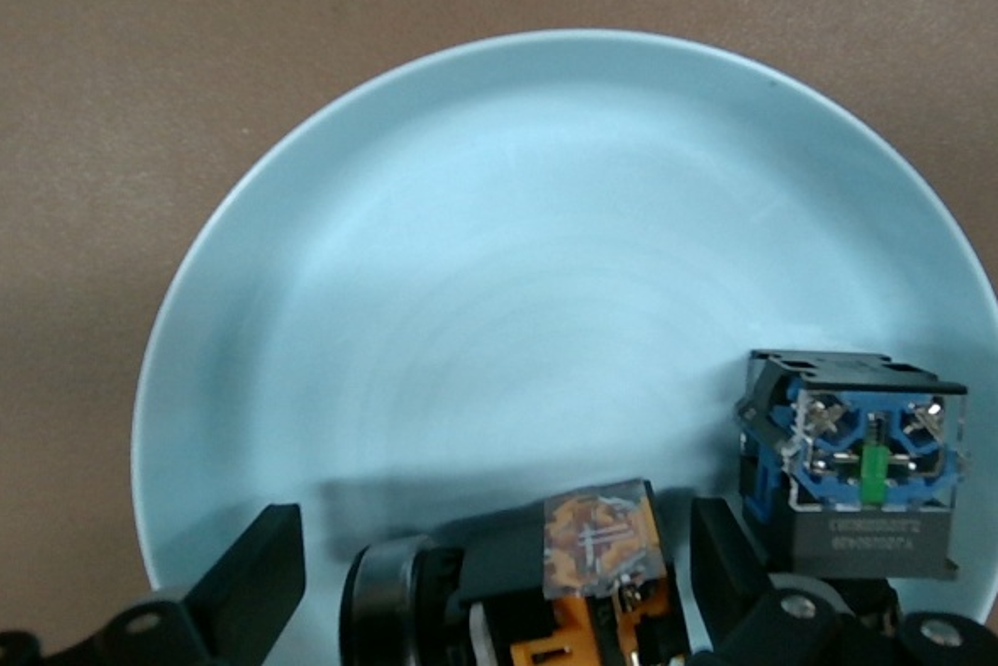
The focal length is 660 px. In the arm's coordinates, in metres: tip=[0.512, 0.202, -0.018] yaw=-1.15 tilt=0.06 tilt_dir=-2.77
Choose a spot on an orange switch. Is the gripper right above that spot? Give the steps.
Orange switch: at (592, 563)
Spot straight below the gripper: (501, 515)
Offset right in the image: about 0.021 m
Offset up in the image: about 0.010 m, ignoring height (the point only appears below the landing spot because of the viewpoint)
Image right, in the arm's axes = (cos(yaw), sin(yaw)) = (cos(-1.15), sin(-1.15)) = (0.408, -0.913)
Image up, in the arm's axes = (-sin(yaw), cos(yaw)) = (0.913, 0.408)
Move = offset right * image right + offset up * image up = 0.021 * (0.408, -0.913) + 0.010 * (0.913, 0.408) = (0.018, -0.015) m
Goal = tip + move = (0.512, 0.202) + (0.018, -0.015) = (0.530, 0.187) m
Distance to move = sqrt(0.018^2 + (-0.015)^2) = 0.023 m
Lined up (within 0.02 m)? 0.023 >= 0.02, so no
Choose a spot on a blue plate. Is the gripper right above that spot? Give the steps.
Blue plate: at (502, 190)
Spot straight below the gripper: (501, 515)
Offset right in the image: about 0.003 m
Offset up in the image: about 0.081 m
Image right, in the arm's axes = (cos(yaw), sin(yaw)) = (cos(-1.15), sin(-1.15)) = (0.408, -0.913)
Image up, in the arm's axes = (-sin(yaw), cos(yaw)) = (0.913, 0.408)
Move = offset right * image right + offset up * image up = 0.003 * (0.408, -0.913) + 0.081 * (0.913, 0.408) = (0.075, 0.030) m
Goal = tip + move = (0.512, 0.202) + (0.075, 0.030) = (0.587, 0.232) m
Distance to move = sqrt(0.075^2 + 0.030^2) = 0.081 m
Lined up (within 0.02 m)? 0.081 >= 0.02, so no
